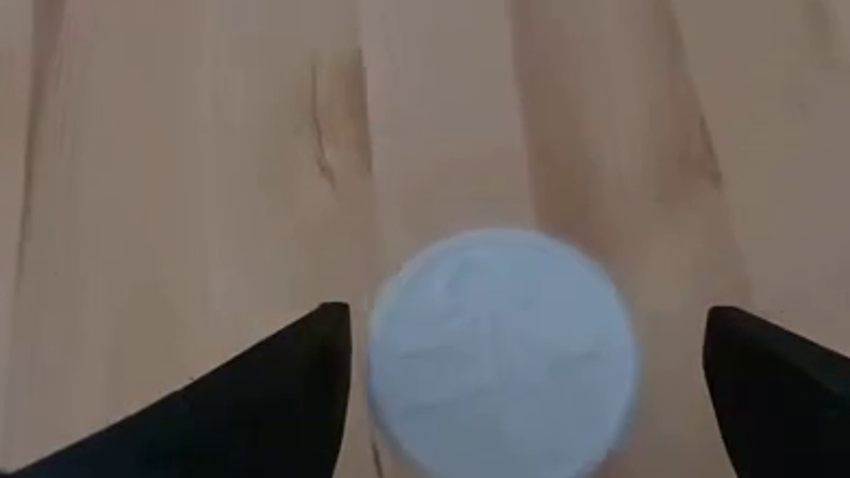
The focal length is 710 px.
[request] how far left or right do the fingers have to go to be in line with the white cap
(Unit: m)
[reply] left: 0.006 m
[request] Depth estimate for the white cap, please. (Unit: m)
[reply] about 0.096 m
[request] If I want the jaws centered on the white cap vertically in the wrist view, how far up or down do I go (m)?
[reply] up: 0.007 m
